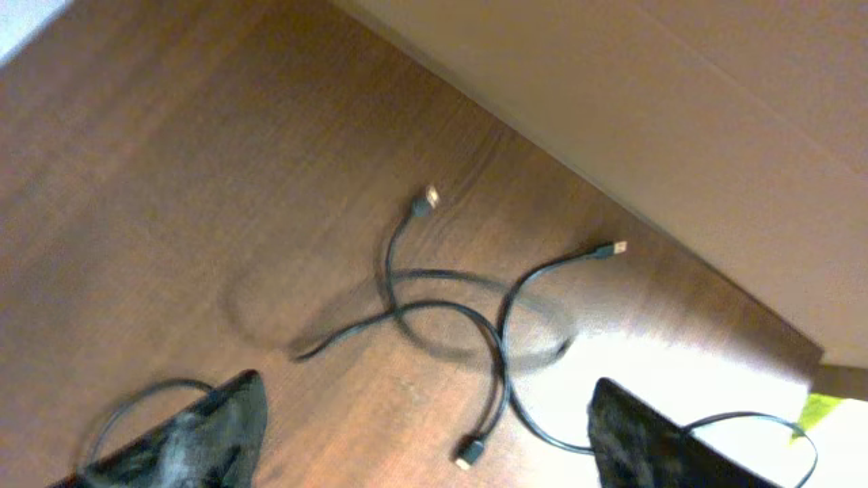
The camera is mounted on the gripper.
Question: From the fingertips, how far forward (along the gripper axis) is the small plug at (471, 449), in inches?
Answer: Approximately 7.9 in.

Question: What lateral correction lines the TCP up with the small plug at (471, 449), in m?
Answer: Just about 0.034 m to the right.

